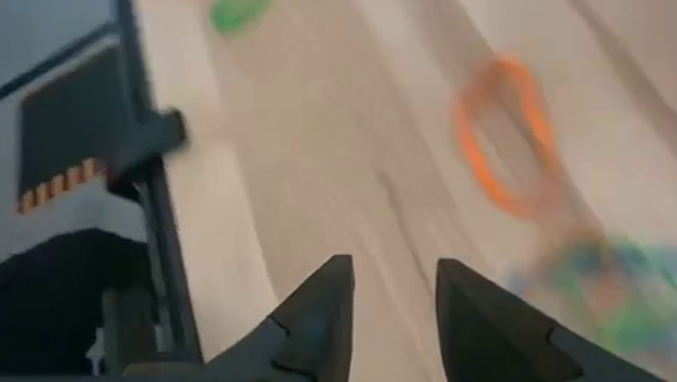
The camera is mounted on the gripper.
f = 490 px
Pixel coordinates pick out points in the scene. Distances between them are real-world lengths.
* **measured distance the spot at pixel [44, 178] to the spot at pixel [240, 308]:** 155.3 cm
* **the spot at pixel [473, 228] depth estimate:** 20.6 cm
* **the spot at pixel [533, 341] observed depth:** 6.7 cm
* **range to the spot at pixel [17, 237]:** 148.7 cm
* **camera proximity the spot at pixel [44, 178] vs the spot at pixel [264, 226]:** The spot at pixel [264, 226]
* **measured distance the spot at pixel [533, 341] to the spot at pixel [473, 228]:** 14.2 cm
* **sensor-to-spot at pixel [240, 308] distance:** 23.5 cm
